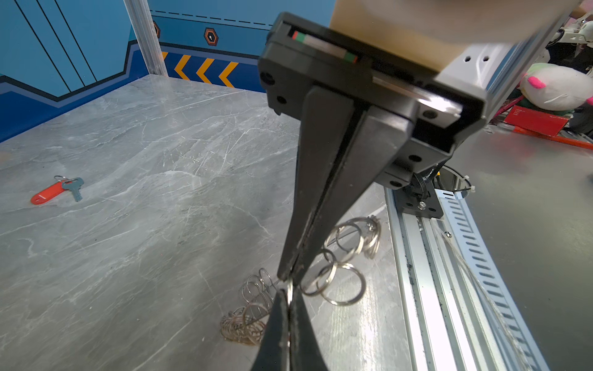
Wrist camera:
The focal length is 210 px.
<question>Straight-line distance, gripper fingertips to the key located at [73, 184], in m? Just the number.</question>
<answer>0.41</answer>
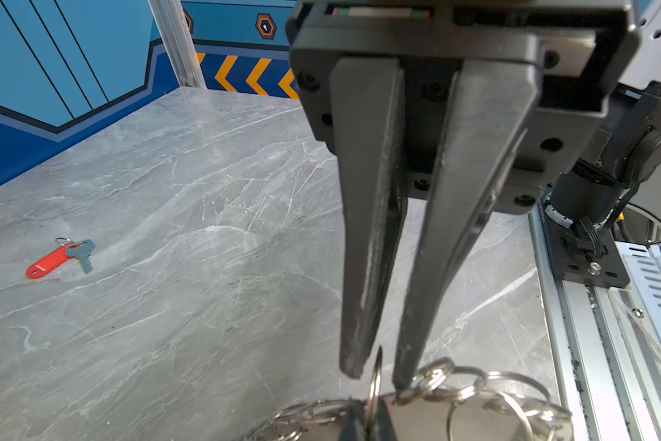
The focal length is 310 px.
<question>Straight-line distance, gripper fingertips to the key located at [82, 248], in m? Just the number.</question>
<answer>0.41</answer>
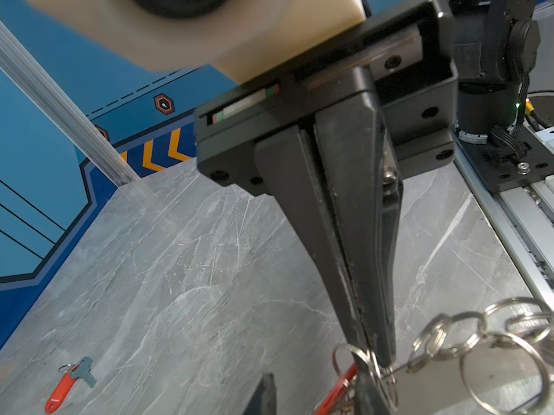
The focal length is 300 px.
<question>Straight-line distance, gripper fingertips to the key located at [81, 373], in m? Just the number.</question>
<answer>0.40</answer>
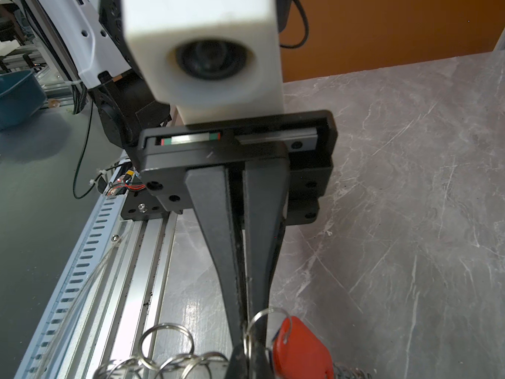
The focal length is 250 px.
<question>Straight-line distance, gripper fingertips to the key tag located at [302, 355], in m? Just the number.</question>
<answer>0.02</answer>
